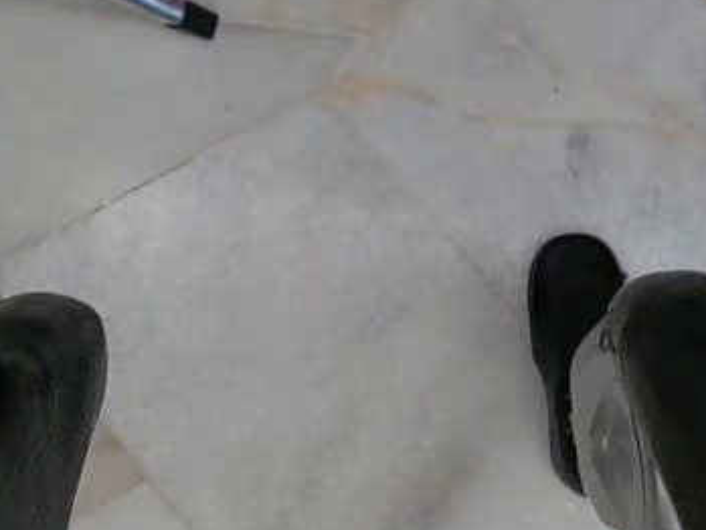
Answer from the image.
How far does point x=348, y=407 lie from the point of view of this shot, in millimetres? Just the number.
645
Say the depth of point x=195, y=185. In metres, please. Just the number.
0.660
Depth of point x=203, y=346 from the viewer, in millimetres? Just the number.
660
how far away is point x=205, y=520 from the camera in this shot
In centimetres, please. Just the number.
66.0
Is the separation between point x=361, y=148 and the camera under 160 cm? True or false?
True
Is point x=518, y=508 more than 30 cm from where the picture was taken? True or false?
True
